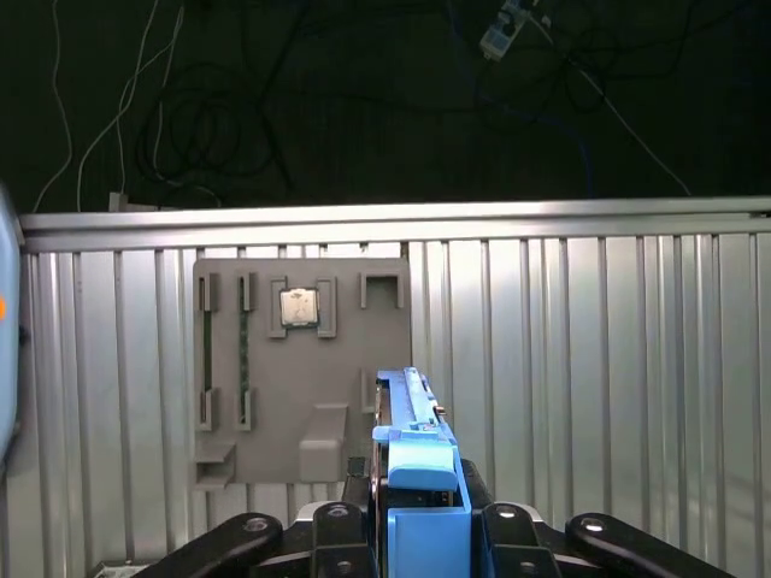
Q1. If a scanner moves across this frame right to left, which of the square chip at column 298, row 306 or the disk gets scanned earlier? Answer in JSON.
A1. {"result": "the disk"}

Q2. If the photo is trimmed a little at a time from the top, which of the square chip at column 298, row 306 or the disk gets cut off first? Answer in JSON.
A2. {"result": "the square chip"}

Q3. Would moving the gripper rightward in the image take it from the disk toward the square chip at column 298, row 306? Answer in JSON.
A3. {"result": "no"}

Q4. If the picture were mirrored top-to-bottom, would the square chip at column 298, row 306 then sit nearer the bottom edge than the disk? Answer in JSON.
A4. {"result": "yes"}

